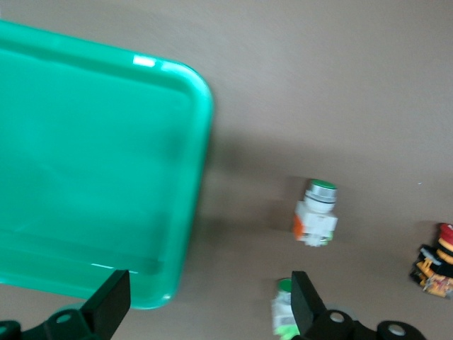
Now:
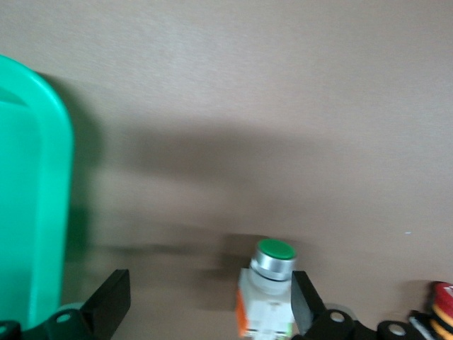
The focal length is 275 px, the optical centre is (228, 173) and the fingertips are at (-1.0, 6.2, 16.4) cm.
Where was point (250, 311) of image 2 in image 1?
[305, 220]
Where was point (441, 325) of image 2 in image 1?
[443, 252]
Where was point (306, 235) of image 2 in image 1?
[344, 180]
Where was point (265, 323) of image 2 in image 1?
[315, 228]
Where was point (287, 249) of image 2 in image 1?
[330, 184]
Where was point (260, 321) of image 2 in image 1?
[312, 227]
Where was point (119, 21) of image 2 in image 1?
[233, 40]
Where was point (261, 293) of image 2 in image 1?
[313, 210]
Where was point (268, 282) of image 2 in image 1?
[318, 204]
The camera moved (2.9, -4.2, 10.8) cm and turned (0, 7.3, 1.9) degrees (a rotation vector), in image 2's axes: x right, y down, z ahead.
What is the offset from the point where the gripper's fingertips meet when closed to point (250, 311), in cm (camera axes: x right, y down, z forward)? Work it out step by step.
In image 1: (305, 220)
Lens distortion: small
Corrected for the turn = (305, 220) rotated by (0, -7.3, -1.9) degrees = (270, 217)
Parallax in y = 217 - 311 = -94 px
Pixels from centre = 217 - 173 = 44 px
Depth = (focal length * move down - pixels from centre * move ahead) / parallax = (275 * (-4.2) - 44 * 10.8) / (-94) = (-1155 - 475.2) / (-94) = -1630.2 / (-94) = 17.3 cm
Right of the camera = (x - centre x) * depth / focal length = (250 - 228) * 17.3 / 275 = 1.4 cm
Down from the camera = (y - centre y) * depth / focal length = (311 - 173) * 17.3 / 275 = 8.7 cm
From the fingertips = (right, down, depth) - fingertips = (1.4, 8.7, 17.3) - (-1.0, 6.2, 16.4) = (2.4, 2.5, 0.9) cm
Would the fingertips close on that exact spot? no
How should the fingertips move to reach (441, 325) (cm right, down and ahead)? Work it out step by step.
In image 1: (443, 252)
Lens distortion: small
Corrected for the turn = (443, 252) rotated by (0, -7.3, -1.9) degrees = (394, 239)
Parallax in y = 239 - 325 = -86 px
Pixels from centre = 239 - 173 = 66 px
Depth = (focal length * move down - pixels from centre * move ahead) / parallax = (275 * (-4.2) - 66 * 10.8) / (-86) = (-1155 - 712.8) / (-86) = -1867.8 / (-86) = 21.7 cm
Right of the camera = (x - centre x) * depth / focal length = (441 - 228) * 21.7 / 275 = 16.8 cm
Down from the camera = (y - centre y) * depth / focal length = (325 - 173) * 21.7 / 275 = 12.0 cm
From the fingertips = (right, down, depth) - fingertips = (16.8, 12.0, 21.7) - (-1.0, 6.2, 16.4) = (17.8, 5.8, 5.3) cm
Would the fingertips close on that exact spot? no
